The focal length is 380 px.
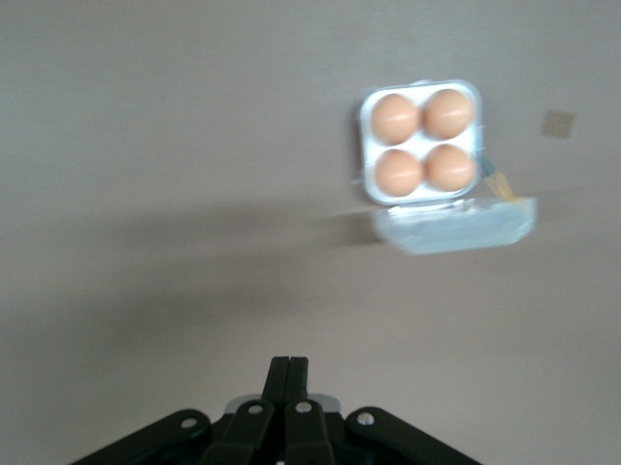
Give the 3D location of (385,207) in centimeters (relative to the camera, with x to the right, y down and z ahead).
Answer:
(7.1, -2.9, 37.2)

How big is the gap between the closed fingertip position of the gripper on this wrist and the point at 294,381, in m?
0.027

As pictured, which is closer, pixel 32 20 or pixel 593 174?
pixel 32 20

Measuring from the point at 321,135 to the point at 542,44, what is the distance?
0.218 m

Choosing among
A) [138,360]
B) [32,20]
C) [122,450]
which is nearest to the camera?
[122,450]

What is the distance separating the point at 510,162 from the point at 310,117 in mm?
202

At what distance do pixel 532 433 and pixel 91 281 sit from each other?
0.534m

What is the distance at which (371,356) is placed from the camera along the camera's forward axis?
41.5 centimetres

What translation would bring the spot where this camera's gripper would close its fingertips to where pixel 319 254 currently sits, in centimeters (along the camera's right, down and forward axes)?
(1.7, -4.4, 21.7)

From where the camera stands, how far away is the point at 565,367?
433 mm

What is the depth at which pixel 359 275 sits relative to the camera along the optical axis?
0.389 meters

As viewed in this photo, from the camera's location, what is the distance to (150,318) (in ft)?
1.279

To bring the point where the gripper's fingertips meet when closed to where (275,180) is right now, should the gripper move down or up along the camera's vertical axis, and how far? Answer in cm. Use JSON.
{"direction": "up", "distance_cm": 11.6}

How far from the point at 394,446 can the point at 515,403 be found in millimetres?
433

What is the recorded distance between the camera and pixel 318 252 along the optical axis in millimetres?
380

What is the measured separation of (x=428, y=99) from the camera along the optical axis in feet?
1.021

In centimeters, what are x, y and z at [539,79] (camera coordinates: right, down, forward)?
(21.1, -14.7, 34.8)

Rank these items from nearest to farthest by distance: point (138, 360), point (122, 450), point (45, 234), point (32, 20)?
point (122, 450)
point (32, 20)
point (45, 234)
point (138, 360)

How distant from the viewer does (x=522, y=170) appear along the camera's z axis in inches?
14.56

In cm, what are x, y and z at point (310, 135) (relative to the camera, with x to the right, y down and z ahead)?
(-0.2, -9.5, 35.0)

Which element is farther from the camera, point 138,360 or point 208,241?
point 138,360

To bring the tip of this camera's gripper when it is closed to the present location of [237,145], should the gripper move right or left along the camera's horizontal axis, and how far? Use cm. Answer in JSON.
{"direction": "left", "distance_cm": 6.1}

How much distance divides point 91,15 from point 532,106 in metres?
0.402

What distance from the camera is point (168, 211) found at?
362 mm

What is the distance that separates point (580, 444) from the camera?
462 mm

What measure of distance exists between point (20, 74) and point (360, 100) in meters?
0.298

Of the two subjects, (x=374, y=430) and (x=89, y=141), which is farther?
(x=89, y=141)
